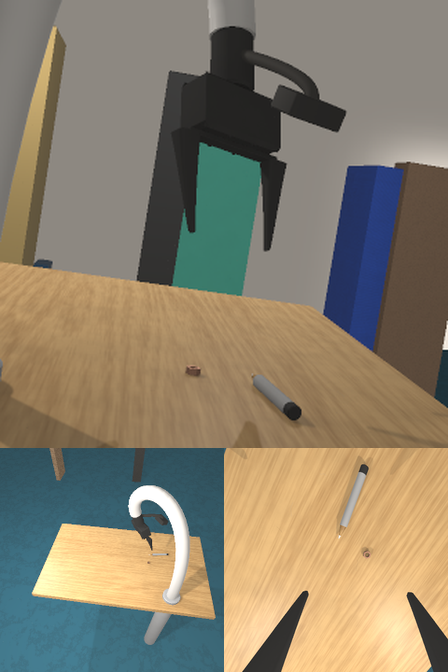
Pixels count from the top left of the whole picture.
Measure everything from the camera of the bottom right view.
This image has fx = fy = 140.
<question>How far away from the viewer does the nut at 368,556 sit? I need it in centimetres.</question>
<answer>26.1</answer>
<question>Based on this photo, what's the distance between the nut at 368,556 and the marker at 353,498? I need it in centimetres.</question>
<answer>10.3</answer>
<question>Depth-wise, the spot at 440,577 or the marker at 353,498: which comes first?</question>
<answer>marker at 353,498</answer>
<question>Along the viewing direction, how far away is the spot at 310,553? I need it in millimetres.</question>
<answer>270</answer>
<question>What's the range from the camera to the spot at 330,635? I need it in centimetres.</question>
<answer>30.9</answer>
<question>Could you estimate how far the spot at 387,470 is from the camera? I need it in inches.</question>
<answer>9.2</answer>
